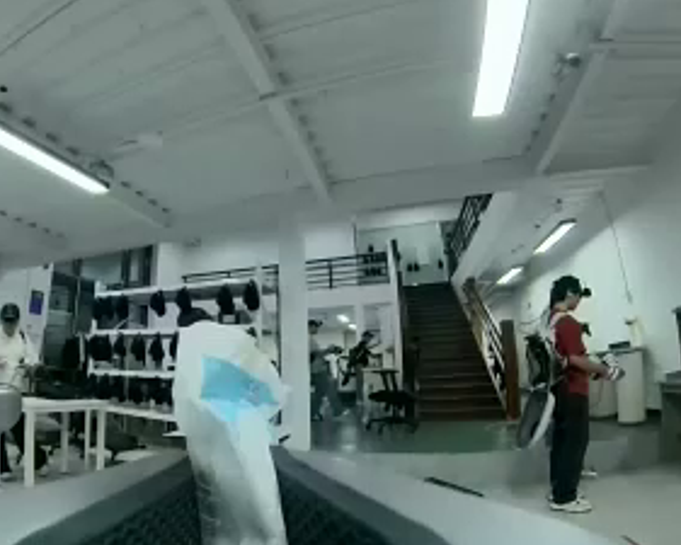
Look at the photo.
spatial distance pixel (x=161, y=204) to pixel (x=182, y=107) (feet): 6
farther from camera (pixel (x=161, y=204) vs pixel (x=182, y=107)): pixel (x=161, y=204)
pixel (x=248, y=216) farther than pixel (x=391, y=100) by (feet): 4
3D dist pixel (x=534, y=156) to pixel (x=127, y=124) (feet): 12
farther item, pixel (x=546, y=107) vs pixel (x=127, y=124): pixel (x=546, y=107)
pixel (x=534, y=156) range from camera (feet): 11
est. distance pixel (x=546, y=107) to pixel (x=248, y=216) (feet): 10
